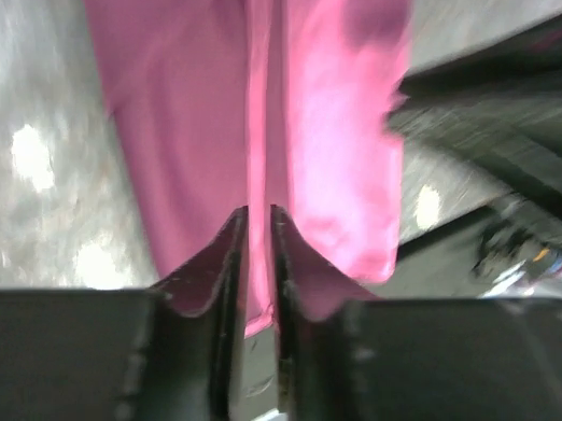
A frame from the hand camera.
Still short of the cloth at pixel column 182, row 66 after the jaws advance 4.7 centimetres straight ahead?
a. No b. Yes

b

